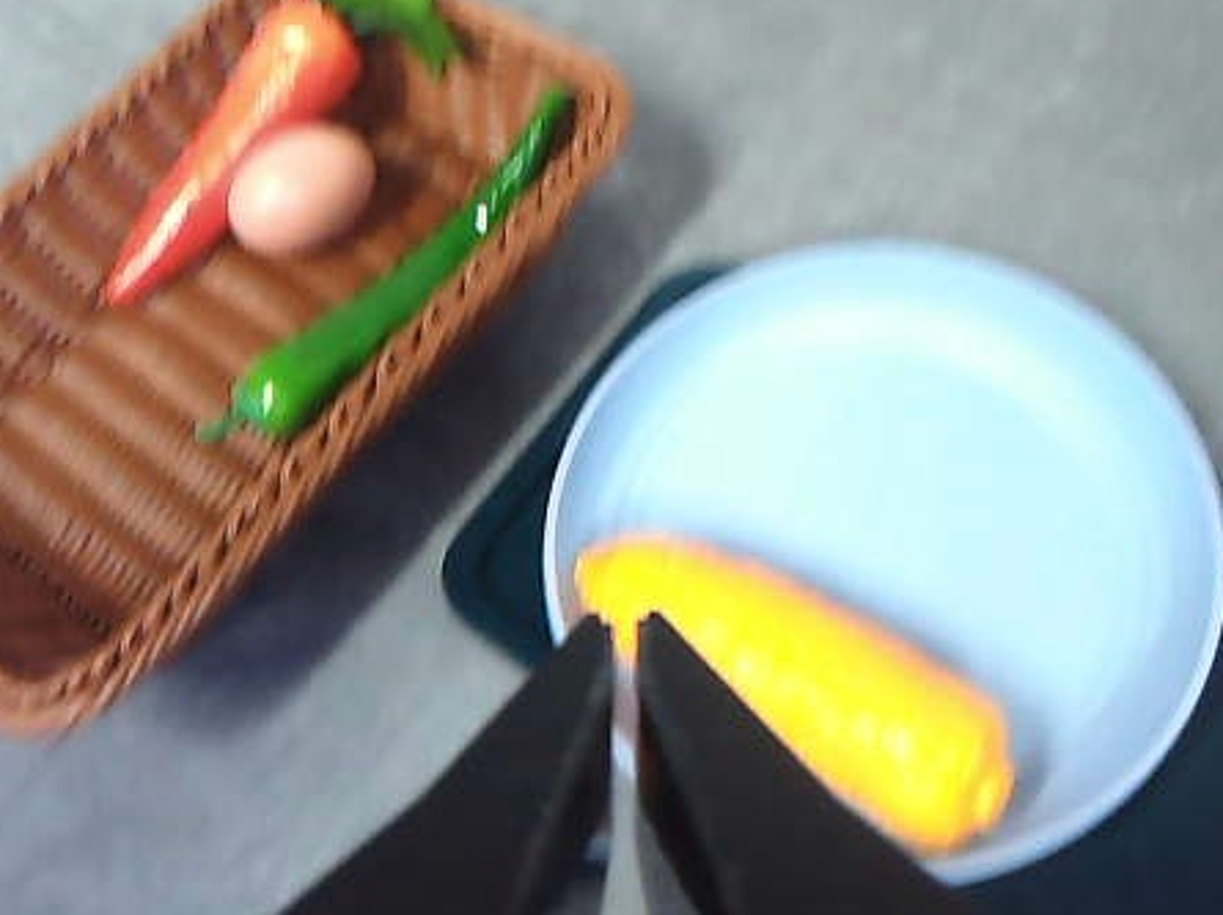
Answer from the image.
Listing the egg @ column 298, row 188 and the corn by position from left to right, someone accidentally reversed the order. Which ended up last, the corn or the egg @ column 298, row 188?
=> the egg
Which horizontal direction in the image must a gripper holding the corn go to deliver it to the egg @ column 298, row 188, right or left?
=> left
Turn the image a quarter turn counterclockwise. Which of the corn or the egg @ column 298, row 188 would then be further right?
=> the corn
